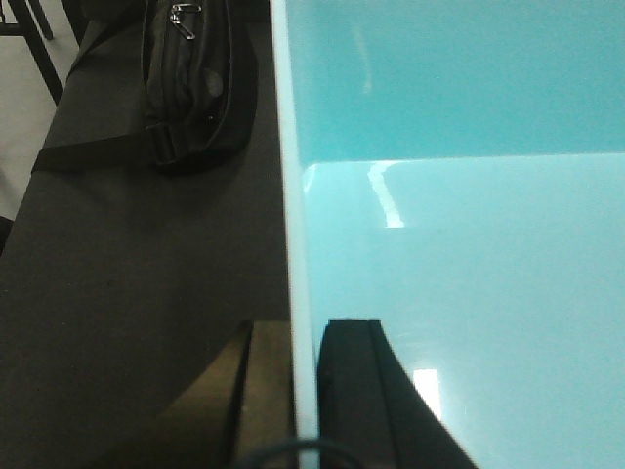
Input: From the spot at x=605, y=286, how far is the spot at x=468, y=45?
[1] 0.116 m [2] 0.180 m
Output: 1
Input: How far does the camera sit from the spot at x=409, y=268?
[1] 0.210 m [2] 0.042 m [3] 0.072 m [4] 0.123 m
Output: 1
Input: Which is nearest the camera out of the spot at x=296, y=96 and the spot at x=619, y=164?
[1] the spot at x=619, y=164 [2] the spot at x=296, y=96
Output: 2
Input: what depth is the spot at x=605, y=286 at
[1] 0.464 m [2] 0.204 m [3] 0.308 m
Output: 2
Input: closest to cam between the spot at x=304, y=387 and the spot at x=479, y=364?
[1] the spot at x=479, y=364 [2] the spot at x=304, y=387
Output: 2
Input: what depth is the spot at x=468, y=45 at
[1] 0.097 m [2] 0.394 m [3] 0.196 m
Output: 3
